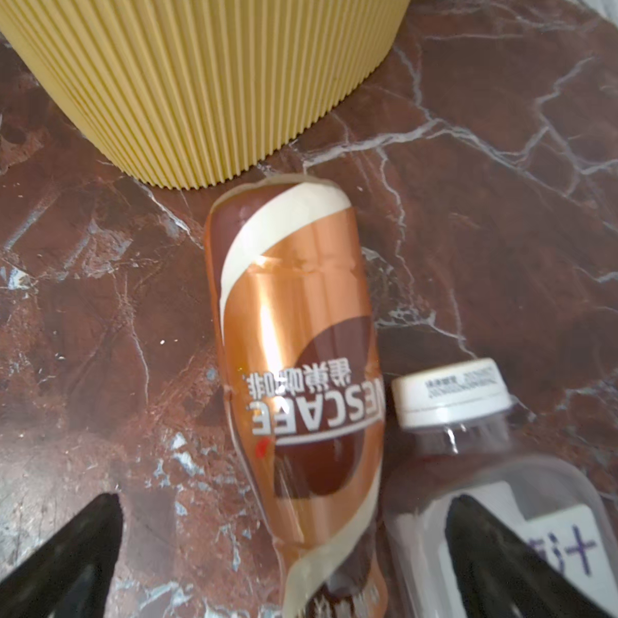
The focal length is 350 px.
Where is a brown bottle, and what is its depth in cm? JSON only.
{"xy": [304, 387], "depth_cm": 10.3}
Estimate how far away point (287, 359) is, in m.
0.10
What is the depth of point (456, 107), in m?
0.20
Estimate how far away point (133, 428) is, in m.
0.15
